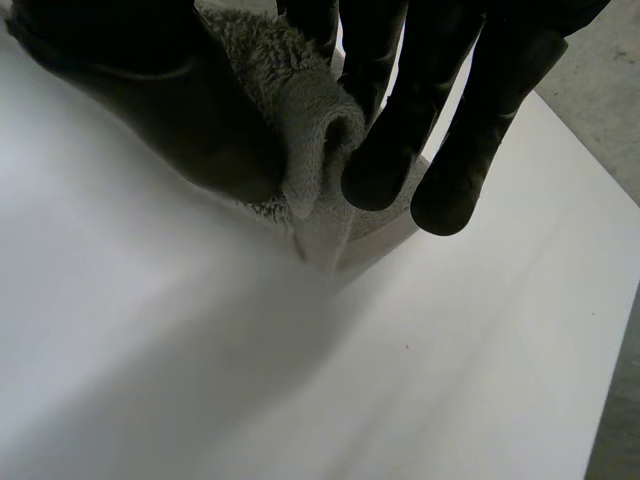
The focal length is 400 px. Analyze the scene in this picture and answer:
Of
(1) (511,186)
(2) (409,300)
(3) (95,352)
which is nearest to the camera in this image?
(3) (95,352)

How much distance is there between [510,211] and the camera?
1.390 feet

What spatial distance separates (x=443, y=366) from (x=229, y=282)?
173 millimetres

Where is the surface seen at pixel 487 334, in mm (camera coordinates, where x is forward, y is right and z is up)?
(330, 144, -82)

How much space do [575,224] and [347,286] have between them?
0.36 meters

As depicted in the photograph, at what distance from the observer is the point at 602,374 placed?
38.4 cm

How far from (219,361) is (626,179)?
0.68 m

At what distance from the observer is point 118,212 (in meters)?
0.23

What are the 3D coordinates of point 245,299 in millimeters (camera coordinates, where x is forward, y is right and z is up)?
(245, -44, -39)

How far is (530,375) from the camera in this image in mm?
336

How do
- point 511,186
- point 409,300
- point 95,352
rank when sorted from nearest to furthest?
point 95,352, point 409,300, point 511,186

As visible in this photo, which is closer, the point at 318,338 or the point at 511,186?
the point at 318,338

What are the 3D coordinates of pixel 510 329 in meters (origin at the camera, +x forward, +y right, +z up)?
(0.345, 0.171, -0.082)

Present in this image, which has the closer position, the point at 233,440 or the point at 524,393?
the point at 233,440

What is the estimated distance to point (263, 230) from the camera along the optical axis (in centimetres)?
26.6

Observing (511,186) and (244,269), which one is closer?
(244,269)

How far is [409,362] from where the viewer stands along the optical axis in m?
0.28

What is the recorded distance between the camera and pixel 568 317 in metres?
0.40

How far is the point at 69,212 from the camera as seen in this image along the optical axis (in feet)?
0.71

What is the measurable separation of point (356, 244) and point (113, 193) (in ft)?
0.55

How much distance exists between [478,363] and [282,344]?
0.17 meters

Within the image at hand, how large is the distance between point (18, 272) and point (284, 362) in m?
0.15

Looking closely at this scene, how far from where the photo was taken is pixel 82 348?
0.20 meters
